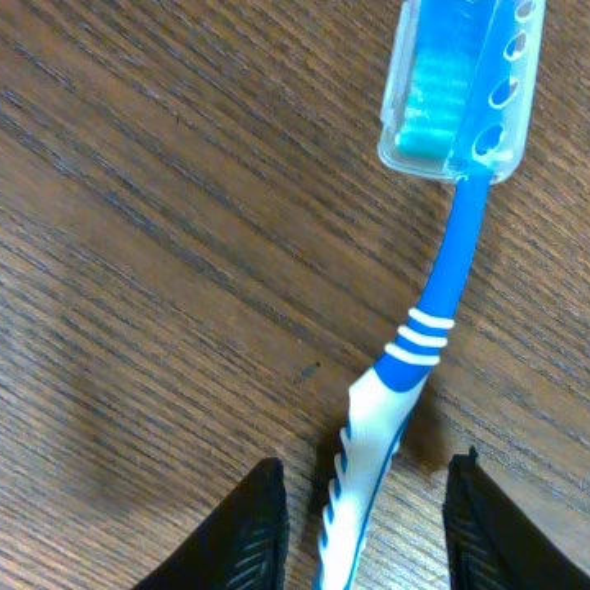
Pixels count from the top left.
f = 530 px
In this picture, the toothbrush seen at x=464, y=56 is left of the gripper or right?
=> right
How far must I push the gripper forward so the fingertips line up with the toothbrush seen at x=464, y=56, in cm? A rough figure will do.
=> 2
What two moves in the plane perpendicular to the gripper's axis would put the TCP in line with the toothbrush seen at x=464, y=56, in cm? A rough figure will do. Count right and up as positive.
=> (2, 7)
